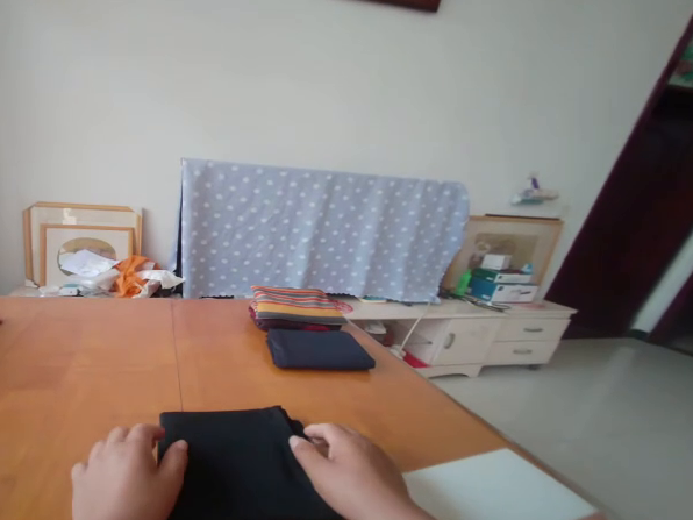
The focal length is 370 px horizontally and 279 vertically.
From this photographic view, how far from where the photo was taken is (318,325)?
0.84 metres

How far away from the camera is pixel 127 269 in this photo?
1311mm

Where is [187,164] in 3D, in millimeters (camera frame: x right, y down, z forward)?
(-566, -464, 1257)

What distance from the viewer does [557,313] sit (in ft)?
8.20

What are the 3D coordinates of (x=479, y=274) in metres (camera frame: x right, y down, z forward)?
(0.699, 0.114, 2.495)

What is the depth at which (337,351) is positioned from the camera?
2.338 feet

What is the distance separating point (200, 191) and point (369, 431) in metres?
1.18

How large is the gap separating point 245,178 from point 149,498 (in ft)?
4.50

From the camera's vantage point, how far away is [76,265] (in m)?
1.34

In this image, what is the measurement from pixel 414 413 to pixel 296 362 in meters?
0.20

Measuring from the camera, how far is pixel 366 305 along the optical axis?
188.8cm

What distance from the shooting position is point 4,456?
0.31 metres

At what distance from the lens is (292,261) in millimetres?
1647

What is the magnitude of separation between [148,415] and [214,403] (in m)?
0.10

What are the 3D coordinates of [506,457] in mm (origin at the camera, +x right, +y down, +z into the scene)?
(188, 332, 542)

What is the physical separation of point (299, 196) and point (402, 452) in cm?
128.9

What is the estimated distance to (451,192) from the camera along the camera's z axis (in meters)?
1.96

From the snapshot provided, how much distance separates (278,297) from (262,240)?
2.552ft
